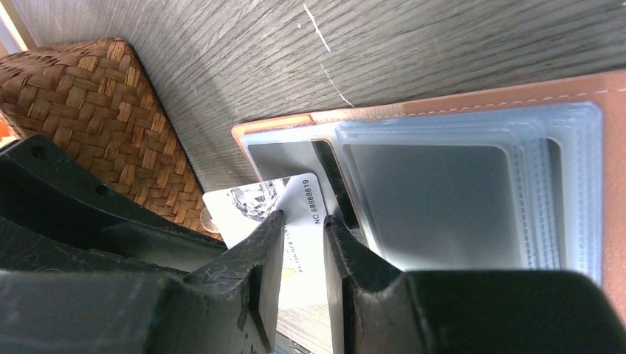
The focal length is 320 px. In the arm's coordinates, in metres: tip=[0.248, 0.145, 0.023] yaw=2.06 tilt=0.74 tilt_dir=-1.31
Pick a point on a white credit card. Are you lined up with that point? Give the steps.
White credit card: pixel (240, 206)
Where the gripper would land if lowered straight down: (302, 219)
Gap right in the picture ≈ -0.024 m
Gap up in the picture ≈ 0.005 m
Picture right, in the arm's axes = (cos(yaw), sin(yaw)) = (cos(2.06), sin(2.06)) = (-0.470, 0.883)
Picture up, in the arm's axes = (-sin(yaw), cos(yaw)) = (-0.883, -0.470)
Move = gap right · picture right + gap up · picture up = -0.024 · (-0.470, 0.883) + 0.005 · (-0.883, -0.470) = (0.007, -0.024) m
New position = tip + move = (0.248, 0.145) + (0.007, -0.024) = (0.255, 0.121) m
Length of the move = √(0.007² + (-0.024)²) = 0.025 m
Lined up (within 0.02 m)? 0.025 ≥ 0.02, so no
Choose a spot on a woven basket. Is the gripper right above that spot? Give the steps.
Woven basket: pixel (77, 95)
Where the gripper would land if lowered straight down: (302, 219)
Gap right in the picture ≈ -0.149 m
Gap up in the picture ≈ 0.026 m
Picture right, in the arm's axes = (cos(yaw), sin(yaw)) = (cos(2.06), sin(2.06)) = (-0.470, 0.883)
Picture up, in the arm's axes = (-sin(yaw), cos(yaw)) = (-0.883, -0.470)
Move = gap right · picture right + gap up · picture up = -0.149 · (-0.470, 0.883) + 0.026 · (-0.883, -0.470) = (0.047, -0.144) m
New position = tip + move = (0.248, 0.145) + (0.047, -0.144) = (0.295, 0.001) m
Length of the move = √(0.047² + (-0.144)²) = 0.151 m
Lined up (within 0.02 m)? 0.151 ≥ 0.02, so no
